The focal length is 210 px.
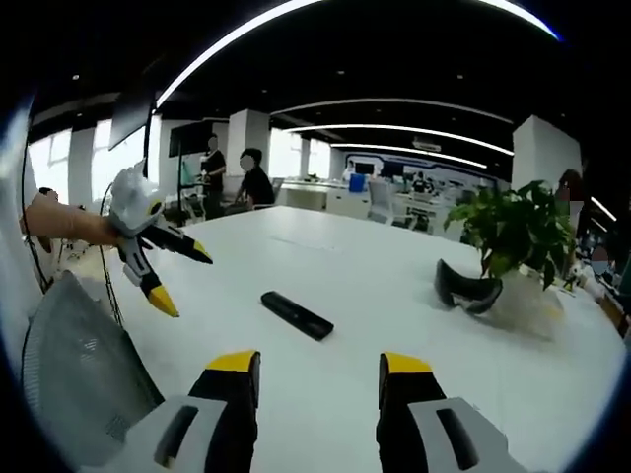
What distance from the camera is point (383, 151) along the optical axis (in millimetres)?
5063

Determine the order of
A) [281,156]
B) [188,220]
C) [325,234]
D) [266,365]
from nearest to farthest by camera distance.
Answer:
[266,365] < [325,234] < [188,220] < [281,156]

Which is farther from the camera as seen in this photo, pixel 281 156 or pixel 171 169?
pixel 281 156

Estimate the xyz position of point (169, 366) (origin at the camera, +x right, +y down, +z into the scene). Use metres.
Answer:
(-0.206, 0.160, 0.201)

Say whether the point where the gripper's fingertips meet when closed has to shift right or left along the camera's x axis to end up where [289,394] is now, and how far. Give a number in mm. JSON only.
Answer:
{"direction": "left", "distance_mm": 45}

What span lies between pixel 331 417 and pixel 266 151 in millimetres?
4274

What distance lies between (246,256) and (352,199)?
222.3 centimetres

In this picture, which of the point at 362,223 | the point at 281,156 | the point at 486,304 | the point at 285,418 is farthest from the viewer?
the point at 281,156

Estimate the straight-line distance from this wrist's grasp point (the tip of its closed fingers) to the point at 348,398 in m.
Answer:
0.14

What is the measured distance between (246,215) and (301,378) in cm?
103.2

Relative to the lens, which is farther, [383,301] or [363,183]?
[363,183]

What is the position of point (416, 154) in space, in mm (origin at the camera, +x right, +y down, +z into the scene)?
(2707, -2658, 4751)

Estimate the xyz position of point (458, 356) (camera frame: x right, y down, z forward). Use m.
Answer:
(0.232, 0.172, 0.250)

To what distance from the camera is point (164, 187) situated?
307.6 centimetres

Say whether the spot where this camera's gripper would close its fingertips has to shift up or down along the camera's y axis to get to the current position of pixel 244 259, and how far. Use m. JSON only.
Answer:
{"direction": "up", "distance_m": 0.033}

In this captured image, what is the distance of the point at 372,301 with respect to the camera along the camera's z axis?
40.9 centimetres

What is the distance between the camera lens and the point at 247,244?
66.5 cm

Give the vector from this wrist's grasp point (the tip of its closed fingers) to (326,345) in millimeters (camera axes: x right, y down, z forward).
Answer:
(3, 86, 162)

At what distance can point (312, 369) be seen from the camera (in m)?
0.25

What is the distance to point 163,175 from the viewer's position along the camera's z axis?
2.99m

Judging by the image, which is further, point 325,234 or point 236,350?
point 325,234

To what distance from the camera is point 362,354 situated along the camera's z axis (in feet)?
0.90

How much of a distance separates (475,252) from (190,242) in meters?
1.07

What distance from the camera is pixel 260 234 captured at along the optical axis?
79.1 cm

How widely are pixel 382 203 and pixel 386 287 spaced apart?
5.964 feet

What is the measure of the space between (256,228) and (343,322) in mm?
649

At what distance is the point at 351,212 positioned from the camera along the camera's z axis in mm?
2623
